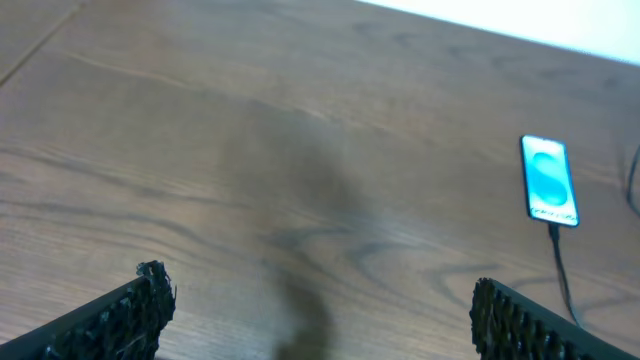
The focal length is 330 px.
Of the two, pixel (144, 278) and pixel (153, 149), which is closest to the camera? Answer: Pixel (144, 278)
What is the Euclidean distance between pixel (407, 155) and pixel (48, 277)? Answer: ~0.505 m
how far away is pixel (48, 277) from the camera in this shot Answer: ~0.381 m
